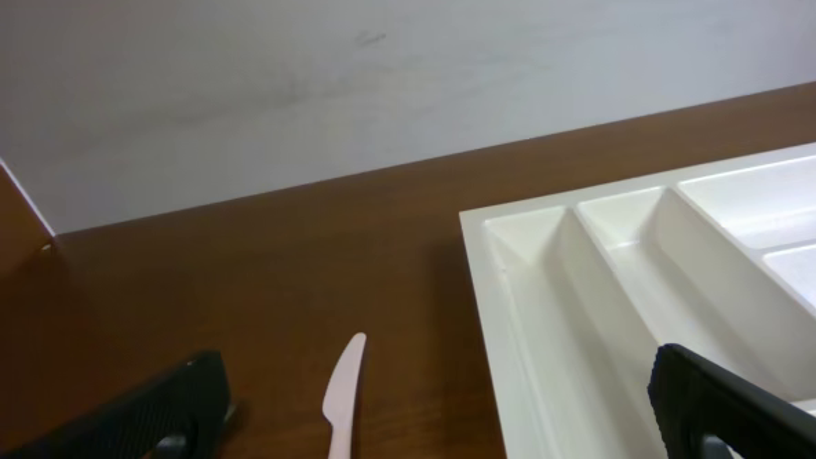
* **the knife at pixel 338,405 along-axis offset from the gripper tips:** 6 inches
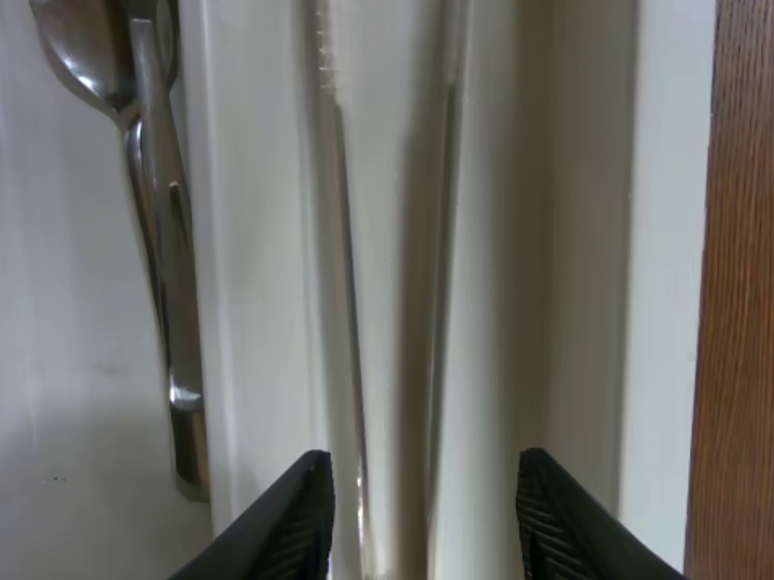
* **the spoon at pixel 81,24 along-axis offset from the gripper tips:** 4 inches
